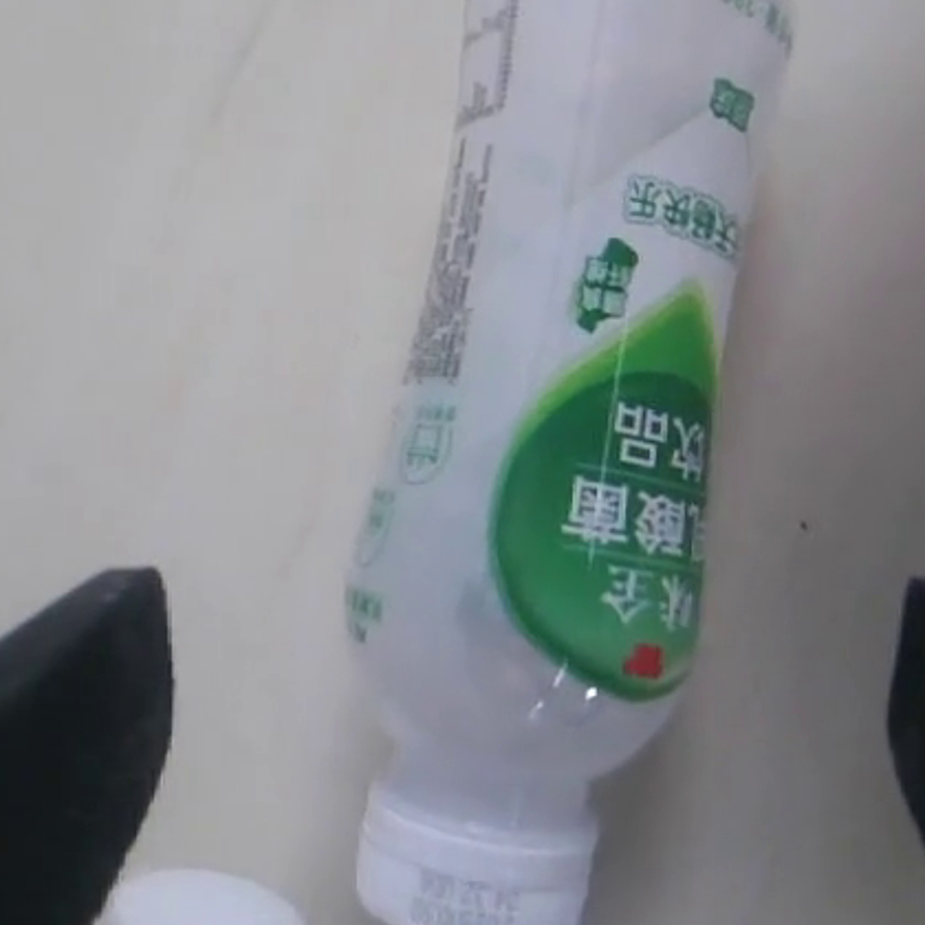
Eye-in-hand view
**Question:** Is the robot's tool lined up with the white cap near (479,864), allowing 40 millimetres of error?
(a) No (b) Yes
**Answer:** a

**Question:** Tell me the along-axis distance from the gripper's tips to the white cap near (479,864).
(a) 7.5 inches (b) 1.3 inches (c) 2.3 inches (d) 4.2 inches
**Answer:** b

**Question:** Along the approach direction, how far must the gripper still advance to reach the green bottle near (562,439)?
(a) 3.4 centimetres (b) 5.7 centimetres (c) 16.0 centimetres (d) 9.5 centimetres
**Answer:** b

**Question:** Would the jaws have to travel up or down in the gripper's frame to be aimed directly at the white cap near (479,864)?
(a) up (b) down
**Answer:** b

